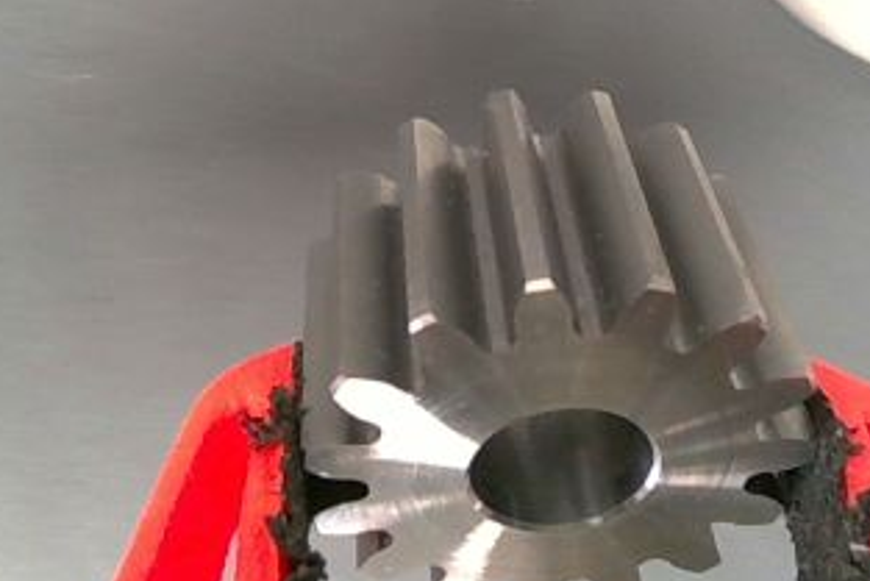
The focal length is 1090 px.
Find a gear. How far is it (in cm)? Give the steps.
Pixel: (551, 385)
Edge pixels: (304, 351), (796, 351)
Apparent size = 796 − 304 = 492 px
Actual size ≈ 3.8 cm
Distance = focal length × actual size / apparent size = 1090 × 3.8 / 492 = 8.4 cm
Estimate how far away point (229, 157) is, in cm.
17.3
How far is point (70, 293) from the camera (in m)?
0.181
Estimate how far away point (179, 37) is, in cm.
16.3
